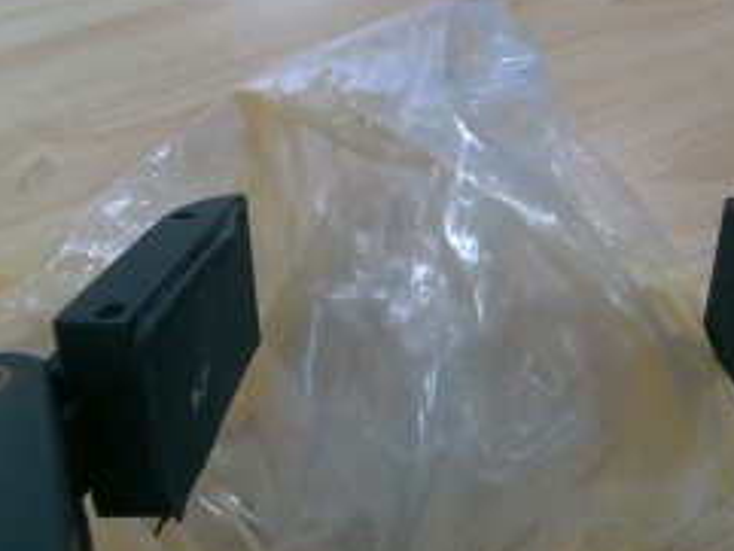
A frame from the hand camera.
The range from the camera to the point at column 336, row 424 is 11 cm.
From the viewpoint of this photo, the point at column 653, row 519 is 11 cm away.
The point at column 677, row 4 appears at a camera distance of 18 cm.
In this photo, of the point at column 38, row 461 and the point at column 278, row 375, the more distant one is the point at column 278, row 375.
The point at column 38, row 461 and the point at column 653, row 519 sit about 9 cm from each other.
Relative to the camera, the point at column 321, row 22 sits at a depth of 17 cm.
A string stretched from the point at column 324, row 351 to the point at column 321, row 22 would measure 10 cm.
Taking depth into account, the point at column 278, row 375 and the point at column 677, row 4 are 15 cm apart.
